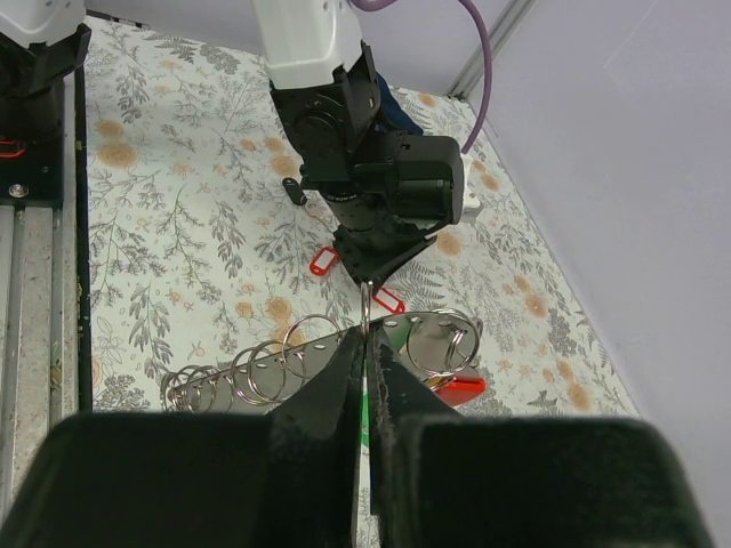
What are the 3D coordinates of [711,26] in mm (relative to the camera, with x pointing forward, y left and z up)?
(600, -462, 342)

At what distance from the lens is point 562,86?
31.26 inches

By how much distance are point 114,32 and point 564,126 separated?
725 mm

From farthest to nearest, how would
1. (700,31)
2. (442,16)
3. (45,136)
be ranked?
(442,16)
(700,31)
(45,136)

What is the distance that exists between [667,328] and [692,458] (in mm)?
188

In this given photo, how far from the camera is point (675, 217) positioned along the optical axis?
64.6cm

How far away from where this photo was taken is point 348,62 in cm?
31.2

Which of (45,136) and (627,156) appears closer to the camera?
(45,136)

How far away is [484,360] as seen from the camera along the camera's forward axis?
1.937ft

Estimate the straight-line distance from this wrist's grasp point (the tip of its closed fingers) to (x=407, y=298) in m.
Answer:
0.440

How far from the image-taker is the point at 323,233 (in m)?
0.580

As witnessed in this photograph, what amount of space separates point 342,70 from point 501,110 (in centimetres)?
70.6

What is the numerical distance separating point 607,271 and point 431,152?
1.740 ft

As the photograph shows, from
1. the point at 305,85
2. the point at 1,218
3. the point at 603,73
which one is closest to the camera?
the point at 305,85

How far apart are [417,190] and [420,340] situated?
22.3 cm

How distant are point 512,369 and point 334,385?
21.97 inches

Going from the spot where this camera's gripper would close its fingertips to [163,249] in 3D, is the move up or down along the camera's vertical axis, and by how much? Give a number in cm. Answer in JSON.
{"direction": "up", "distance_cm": 5.0}

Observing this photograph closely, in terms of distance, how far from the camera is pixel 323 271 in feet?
1.781

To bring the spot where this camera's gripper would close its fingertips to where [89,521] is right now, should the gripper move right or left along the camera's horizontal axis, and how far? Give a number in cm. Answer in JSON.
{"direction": "left", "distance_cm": 1.8}

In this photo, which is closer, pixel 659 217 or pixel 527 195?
pixel 659 217

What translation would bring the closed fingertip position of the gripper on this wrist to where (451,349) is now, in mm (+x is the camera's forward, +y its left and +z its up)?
(4, -29, -6)

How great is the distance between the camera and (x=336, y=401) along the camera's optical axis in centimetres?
8.5

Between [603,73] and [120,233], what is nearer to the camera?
[120,233]

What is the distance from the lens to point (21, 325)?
37.5 cm

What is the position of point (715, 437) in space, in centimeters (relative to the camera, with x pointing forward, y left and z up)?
(61.4, -48.1, -22.1)

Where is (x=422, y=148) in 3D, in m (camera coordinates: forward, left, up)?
(0.348, -0.041, 0.101)

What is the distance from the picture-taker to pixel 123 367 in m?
0.394
